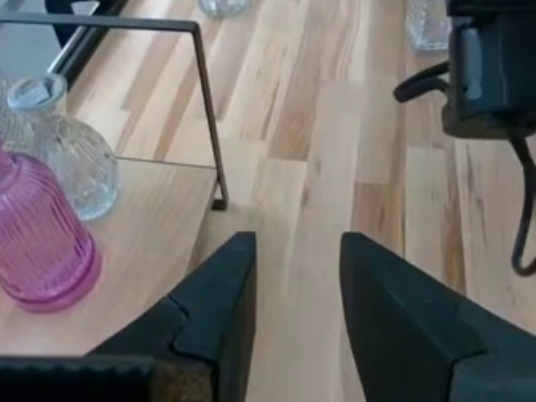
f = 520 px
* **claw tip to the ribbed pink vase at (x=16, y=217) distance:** 0.235 meters
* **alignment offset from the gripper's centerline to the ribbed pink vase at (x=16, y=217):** 0.148 meters to the left; 0.072 meters down
